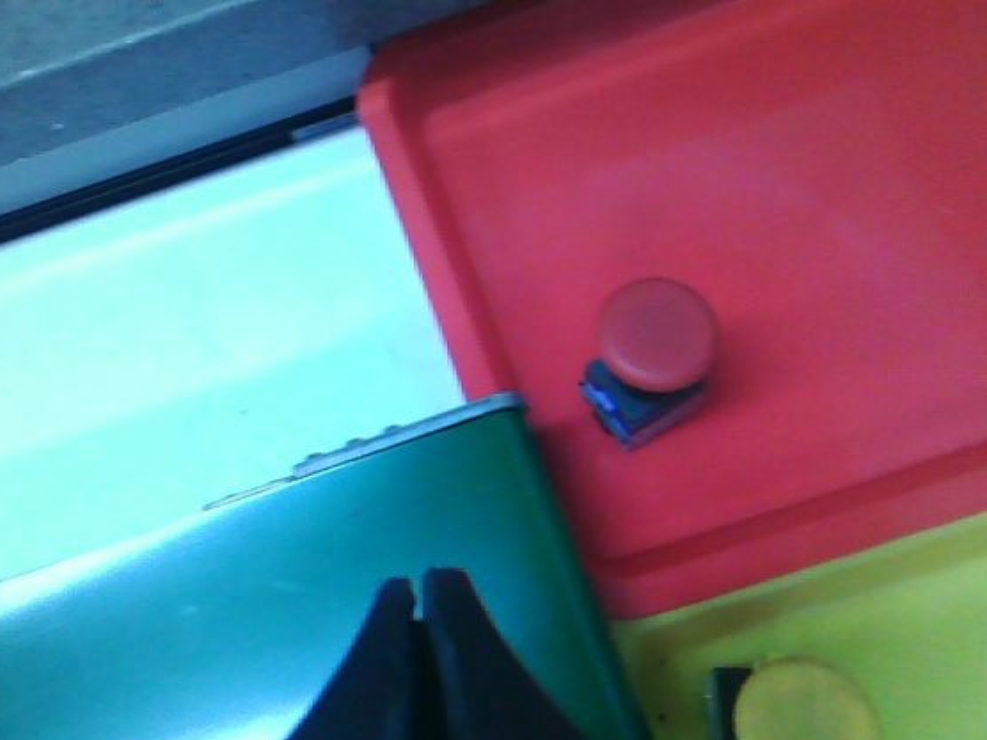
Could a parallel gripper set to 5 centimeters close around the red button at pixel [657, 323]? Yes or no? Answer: yes
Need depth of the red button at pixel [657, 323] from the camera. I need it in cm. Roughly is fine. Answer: 27 centimeters
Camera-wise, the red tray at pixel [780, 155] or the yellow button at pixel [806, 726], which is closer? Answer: the yellow button
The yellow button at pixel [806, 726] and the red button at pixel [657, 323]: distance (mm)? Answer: 122 millimeters
